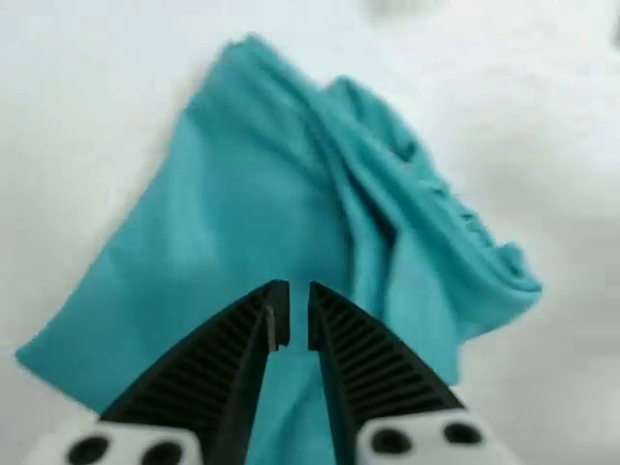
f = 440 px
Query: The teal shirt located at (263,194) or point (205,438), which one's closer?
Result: point (205,438)
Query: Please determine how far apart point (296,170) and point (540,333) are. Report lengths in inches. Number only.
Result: 5.1
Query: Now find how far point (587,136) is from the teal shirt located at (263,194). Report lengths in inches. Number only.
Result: 5.3
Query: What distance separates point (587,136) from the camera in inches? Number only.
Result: 7.0
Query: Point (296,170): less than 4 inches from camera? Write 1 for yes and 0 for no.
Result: 0
